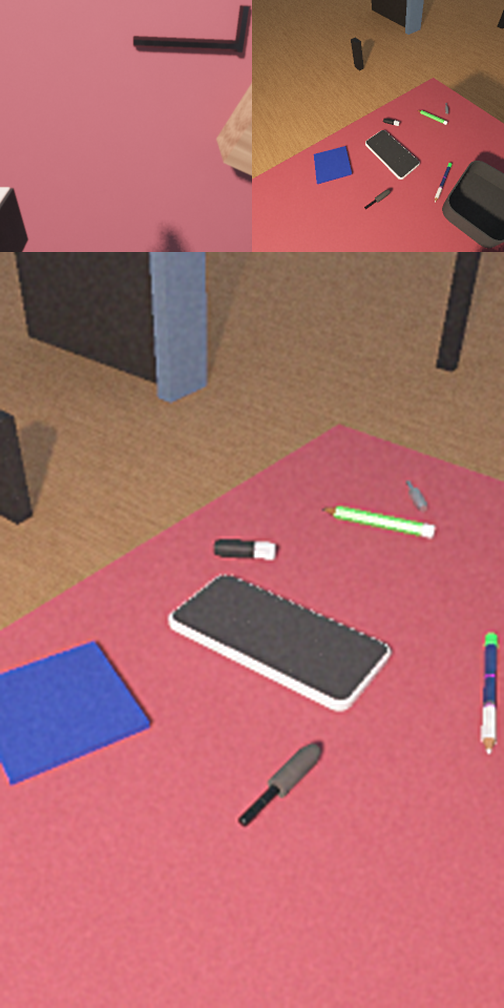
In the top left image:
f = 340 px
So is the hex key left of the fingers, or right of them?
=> Right.
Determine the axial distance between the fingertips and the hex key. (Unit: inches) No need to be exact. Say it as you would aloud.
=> Four inches.
